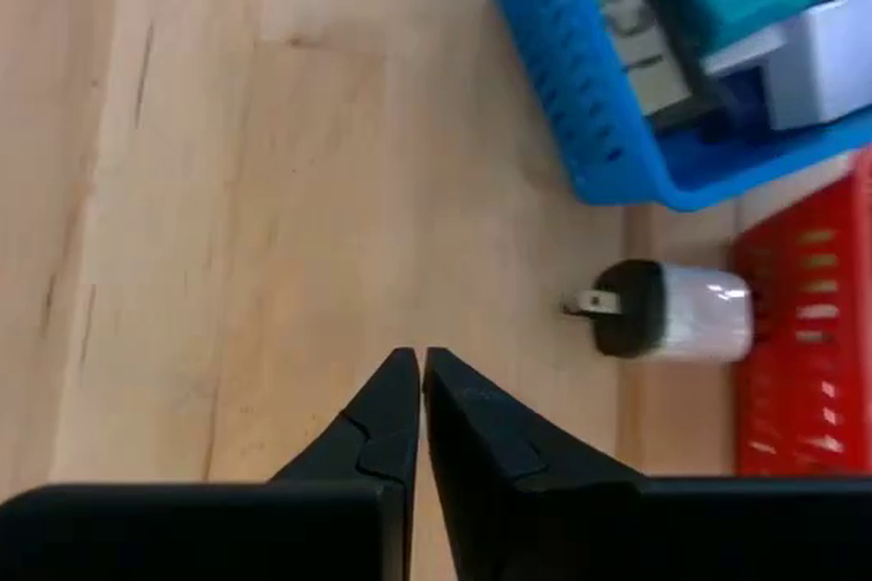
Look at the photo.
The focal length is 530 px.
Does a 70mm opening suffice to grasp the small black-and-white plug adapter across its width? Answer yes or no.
Yes.
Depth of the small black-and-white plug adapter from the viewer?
Roughly 157mm.
